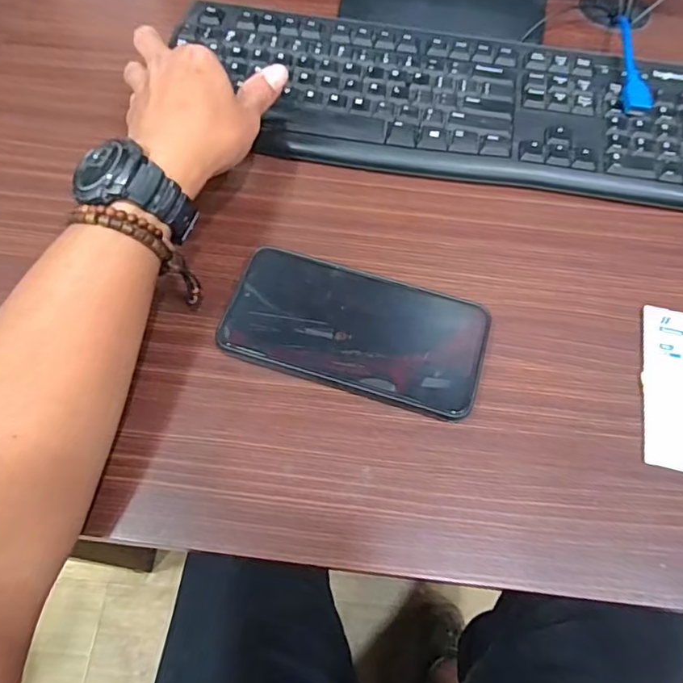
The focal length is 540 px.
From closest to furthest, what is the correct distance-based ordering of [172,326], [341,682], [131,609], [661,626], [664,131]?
[172,326] → [664,131] → [661,626] → [341,682] → [131,609]

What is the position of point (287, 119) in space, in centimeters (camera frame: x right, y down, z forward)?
(-4.1, -17.1, 41.0)

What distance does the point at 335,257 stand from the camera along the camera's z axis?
36.8 centimetres

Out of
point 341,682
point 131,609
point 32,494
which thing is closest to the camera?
point 32,494

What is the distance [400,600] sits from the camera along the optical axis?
938 millimetres

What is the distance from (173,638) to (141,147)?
48.7 cm

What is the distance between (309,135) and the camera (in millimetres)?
408

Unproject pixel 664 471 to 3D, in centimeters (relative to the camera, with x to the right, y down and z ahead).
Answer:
(18.8, 7.6, 31.0)

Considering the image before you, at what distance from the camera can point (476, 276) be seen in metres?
0.368

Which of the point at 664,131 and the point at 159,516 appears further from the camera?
the point at 664,131

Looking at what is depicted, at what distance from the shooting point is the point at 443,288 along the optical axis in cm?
36.4

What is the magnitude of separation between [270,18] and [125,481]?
39.4 cm

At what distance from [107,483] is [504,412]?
0.234m

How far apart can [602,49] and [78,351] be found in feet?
1.664

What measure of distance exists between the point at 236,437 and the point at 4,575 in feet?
0.411

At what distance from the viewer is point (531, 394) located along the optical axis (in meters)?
0.331

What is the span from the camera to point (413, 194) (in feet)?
1.309

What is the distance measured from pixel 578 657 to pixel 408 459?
0.318 metres

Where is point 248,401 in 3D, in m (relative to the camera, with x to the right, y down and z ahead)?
(-0.056, 0.036, 0.326)

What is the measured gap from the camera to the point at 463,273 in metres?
0.370

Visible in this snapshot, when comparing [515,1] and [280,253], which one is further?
[515,1]

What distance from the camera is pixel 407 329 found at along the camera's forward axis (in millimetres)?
339

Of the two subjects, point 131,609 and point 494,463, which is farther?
point 131,609
